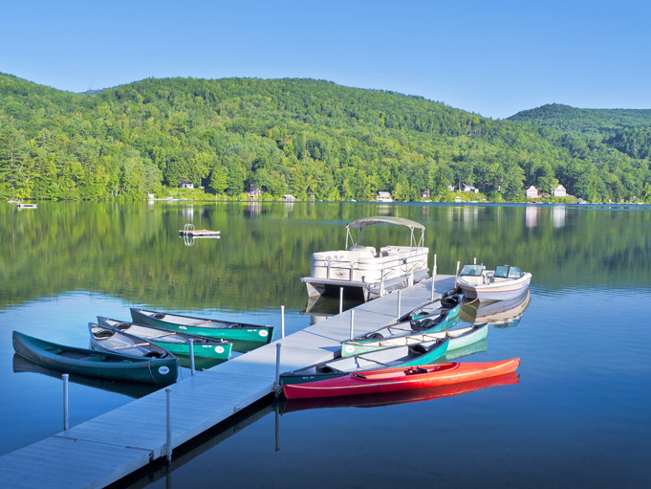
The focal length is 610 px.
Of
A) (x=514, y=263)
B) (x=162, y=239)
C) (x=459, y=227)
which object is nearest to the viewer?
(x=514, y=263)

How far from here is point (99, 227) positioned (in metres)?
64.8

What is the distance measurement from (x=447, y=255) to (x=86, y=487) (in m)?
39.2

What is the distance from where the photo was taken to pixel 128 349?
53.8ft

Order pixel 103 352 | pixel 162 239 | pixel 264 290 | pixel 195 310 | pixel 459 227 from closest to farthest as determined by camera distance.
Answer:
pixel 103 352 → pixel 195 310 → pixel 264 290 → pixel 162 239 → pixel 459 227

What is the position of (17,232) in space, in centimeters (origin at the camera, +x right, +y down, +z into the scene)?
(-2927, -118, 5733)

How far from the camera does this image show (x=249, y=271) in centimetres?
3631

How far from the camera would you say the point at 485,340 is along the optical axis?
2068 cm

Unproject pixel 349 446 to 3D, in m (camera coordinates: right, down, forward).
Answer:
(0.47, 4.00, 12.04)

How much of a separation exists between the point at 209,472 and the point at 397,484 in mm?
3325

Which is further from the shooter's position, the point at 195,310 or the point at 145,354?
the point at 195,310

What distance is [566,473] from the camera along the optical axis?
36.4ft

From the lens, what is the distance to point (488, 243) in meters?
55.8

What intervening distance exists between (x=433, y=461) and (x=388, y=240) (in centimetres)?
4756

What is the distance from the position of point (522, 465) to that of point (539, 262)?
110 feet

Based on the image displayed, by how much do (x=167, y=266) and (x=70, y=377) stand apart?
74.2ft

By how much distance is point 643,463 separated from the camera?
38.2 ft

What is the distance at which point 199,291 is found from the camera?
29641 mm

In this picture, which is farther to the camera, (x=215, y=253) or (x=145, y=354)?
(x=215, y=253)

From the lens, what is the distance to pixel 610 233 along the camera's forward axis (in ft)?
225

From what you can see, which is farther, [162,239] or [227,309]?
[162,239]

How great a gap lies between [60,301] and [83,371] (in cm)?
1201

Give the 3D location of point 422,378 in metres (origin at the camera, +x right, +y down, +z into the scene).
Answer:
(2.37, 3.28, 14.93)
